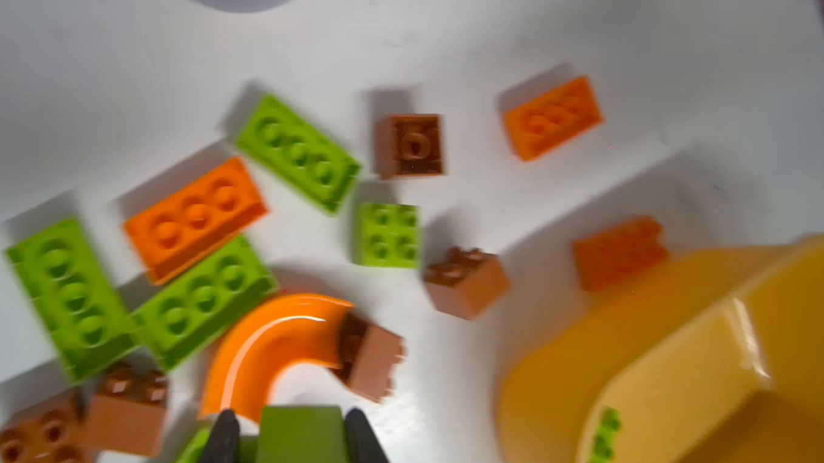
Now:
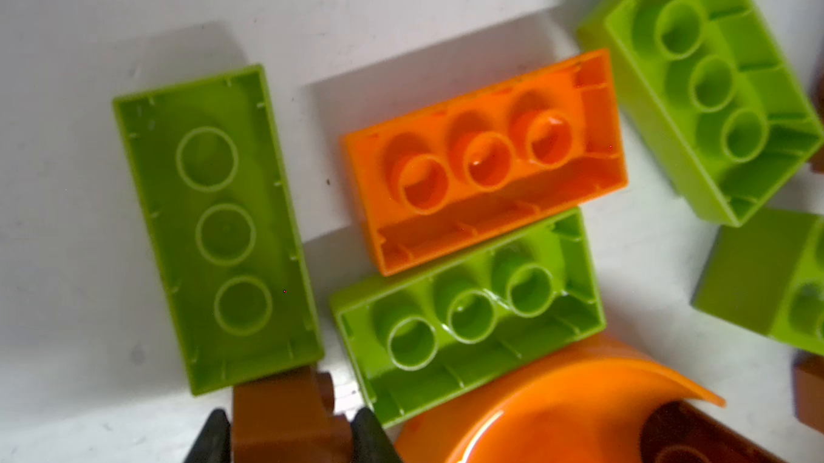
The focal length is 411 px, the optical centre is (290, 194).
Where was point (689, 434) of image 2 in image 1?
[356, 329]
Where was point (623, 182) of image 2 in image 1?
[268, 211]
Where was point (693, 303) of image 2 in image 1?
[349, 261]
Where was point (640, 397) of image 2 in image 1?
[324, 317]
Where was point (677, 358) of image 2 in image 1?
[351, 292]
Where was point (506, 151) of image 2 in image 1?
[209, 210]
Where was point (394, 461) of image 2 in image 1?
on the gripper
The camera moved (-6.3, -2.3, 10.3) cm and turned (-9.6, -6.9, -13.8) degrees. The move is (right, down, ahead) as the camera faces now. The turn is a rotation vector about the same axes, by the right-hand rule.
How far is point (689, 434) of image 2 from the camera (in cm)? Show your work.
Match in image 1: (356, 329)
Lens distortion: small, but non-square pixels can throw off triangulation
Depth ≈ 11.3 cm
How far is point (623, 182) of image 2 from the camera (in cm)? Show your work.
Match in image 1: (268, 211)
Lens distortion: small
With the camera's turn undone = (268, 211) rotated by (9.6, 6.9, 13.8) degrees = (322, 143)
Shift in x = 322 - 623 = -301 px
Pixels from centre = 322 - 290 = 32 px
Depth = (focal length × move right - pixels from centre × move ahead) / shift = (411 × (-6.3) - 32 × 10.3) / (-301) = (-2589.3 - 329.6) / (-301) = -2918.9 / (-301) = 9.7 cm
